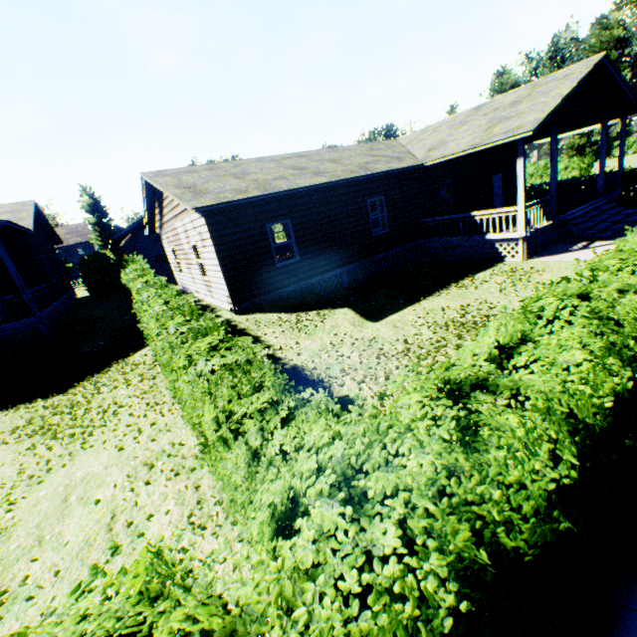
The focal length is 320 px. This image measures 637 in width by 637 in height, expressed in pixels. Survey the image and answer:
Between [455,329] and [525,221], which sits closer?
[455,329]

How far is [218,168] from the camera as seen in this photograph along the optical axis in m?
14.0

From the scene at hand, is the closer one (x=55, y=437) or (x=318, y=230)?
(x=55, y=437)

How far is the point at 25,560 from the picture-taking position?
445 centimetres

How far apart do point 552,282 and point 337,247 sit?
390 inches

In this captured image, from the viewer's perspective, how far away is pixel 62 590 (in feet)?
12.9

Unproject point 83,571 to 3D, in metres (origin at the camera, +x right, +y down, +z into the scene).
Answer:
(-3.04, 3.27, 4.12)

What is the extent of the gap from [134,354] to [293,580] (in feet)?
33.2

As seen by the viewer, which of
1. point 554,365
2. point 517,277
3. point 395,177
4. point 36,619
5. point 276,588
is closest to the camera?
point 276,588

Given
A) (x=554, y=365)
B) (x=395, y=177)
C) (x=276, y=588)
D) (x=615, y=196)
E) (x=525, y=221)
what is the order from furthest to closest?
1. (x=615, y=196)
2. (x=395, y=177)
3. (x=525, y=221)
4. (x=554, y=365)
5. (x=276, y=588)

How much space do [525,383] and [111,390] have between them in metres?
9.17

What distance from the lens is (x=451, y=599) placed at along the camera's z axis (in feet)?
4.80

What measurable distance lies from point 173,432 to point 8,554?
105 inches

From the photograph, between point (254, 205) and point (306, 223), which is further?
point (306, 223)

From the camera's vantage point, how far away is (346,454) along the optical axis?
88.1 inches

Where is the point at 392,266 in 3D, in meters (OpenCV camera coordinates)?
(3.63, -2.56, 15.58)

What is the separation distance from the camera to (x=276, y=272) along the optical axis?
12.2m

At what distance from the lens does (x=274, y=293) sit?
479 inches

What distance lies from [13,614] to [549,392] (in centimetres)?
632

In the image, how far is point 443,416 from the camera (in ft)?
7.68

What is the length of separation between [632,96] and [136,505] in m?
23.3

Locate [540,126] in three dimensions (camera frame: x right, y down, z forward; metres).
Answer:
(8.07, -6.95, 11.55)

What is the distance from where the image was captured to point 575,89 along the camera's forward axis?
11.5m
